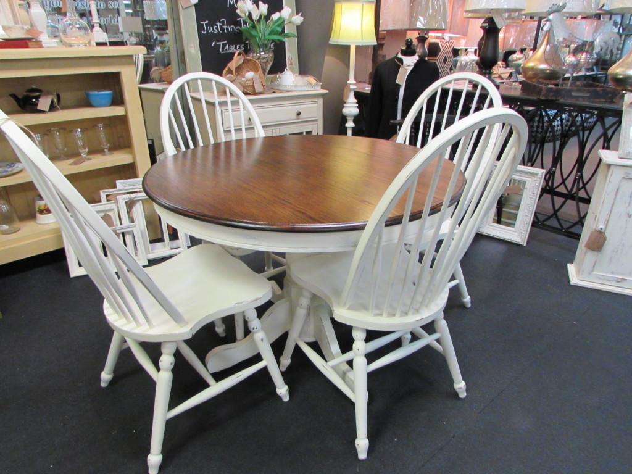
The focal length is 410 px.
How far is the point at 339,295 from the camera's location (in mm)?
1196

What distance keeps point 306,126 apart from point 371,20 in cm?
74

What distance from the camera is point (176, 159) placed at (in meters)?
1.50

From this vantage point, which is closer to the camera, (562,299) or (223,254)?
(223,254)

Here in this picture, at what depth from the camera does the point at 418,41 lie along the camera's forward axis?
2.71 metres

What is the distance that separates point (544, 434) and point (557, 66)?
216cm

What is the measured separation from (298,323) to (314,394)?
28 centimetres

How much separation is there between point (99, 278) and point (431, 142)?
0.85m

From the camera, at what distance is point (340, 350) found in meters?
1.62

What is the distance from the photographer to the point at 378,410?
1386mm

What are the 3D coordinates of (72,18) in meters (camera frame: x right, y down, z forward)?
(-1.21, -1.09, 2.04)

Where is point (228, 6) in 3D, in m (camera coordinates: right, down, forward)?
(-0.53, -1.40, 2.49)

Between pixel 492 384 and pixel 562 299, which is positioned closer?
pixel 492 384

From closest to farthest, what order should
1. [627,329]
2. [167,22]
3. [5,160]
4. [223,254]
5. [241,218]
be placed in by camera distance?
[241,218], [223,254], [627,329], [5,160], [167,22]

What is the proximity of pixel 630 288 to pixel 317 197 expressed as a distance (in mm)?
1795

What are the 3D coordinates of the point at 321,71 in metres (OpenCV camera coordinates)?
(0.04, -1.23, 3.04)

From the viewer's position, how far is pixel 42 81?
2.12 m

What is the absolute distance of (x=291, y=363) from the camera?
1.58 metres

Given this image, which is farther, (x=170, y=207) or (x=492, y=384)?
(x=492, y=384)

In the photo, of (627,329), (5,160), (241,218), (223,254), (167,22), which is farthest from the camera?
(167,22)

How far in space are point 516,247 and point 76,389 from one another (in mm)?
2334

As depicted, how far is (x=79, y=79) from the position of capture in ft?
7.27

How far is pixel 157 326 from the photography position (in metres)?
1.09
